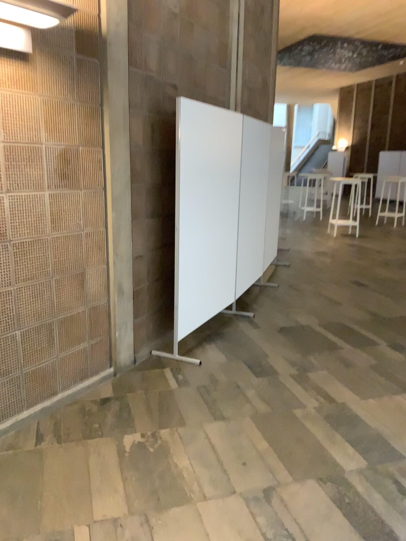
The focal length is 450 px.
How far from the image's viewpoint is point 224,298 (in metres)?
4.45

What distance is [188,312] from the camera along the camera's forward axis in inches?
143

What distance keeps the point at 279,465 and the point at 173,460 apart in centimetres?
54

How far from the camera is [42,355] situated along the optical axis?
2676 mm

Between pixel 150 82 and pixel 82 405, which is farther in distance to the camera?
pixel 150 82

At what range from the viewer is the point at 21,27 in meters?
2.24

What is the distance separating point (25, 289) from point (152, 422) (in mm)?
1062

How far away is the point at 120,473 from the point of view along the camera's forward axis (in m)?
2.23

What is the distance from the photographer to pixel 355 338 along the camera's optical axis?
4016 millimetres

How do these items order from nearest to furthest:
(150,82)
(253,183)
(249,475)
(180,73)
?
1. (249,475)
2. (150,82)
3. (180,73)
4. (253,183)

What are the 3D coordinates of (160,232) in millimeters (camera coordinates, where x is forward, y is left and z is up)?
(3578, 342, 289)

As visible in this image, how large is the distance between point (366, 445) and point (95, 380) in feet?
5.76

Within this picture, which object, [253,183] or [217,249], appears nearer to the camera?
[217,249]

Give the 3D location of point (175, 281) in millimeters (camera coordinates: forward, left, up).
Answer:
(3475, 218, -94)

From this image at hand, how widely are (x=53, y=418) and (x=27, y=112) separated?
175 cm

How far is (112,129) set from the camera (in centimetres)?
287

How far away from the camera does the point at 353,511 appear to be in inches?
79.2

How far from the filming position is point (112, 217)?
9.76 ft

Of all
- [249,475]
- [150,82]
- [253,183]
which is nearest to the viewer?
[249,475]

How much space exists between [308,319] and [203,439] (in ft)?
7.43

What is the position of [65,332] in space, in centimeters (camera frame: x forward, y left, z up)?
(281, 86, -39)

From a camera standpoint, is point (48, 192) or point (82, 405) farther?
point (82, 405)

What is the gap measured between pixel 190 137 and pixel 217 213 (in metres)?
0.91
